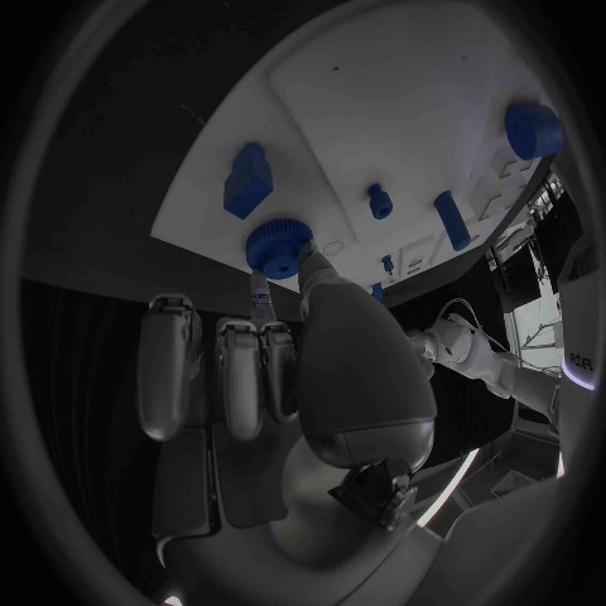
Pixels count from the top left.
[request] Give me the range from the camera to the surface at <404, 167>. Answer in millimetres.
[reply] 77 millimetres
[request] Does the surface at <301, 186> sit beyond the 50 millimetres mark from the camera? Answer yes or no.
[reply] yes
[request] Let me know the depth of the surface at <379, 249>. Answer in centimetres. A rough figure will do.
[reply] 19 centimetres
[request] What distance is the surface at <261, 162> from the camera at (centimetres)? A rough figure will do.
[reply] 7 centimetres
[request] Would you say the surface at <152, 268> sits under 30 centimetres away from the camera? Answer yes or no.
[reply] yes
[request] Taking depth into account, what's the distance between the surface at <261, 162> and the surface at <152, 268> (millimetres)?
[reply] 144 millimetres
